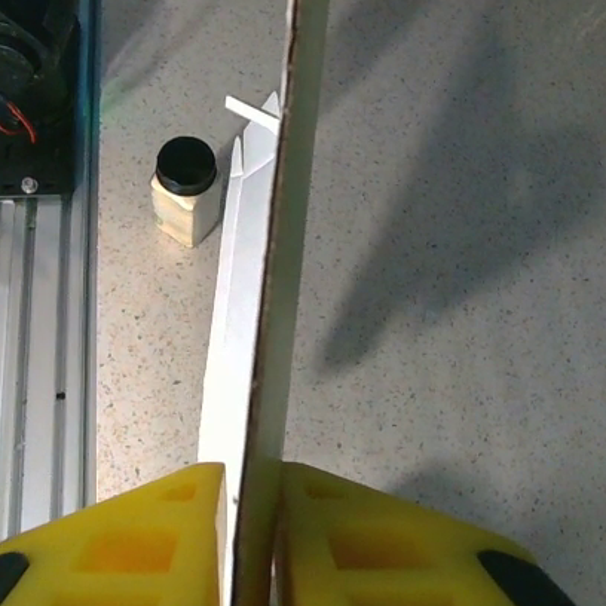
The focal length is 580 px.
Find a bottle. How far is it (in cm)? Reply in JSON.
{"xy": [186, 180], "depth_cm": 40.9}
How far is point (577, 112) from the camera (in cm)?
58.1
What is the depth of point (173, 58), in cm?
56.6
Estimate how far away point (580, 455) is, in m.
0.470
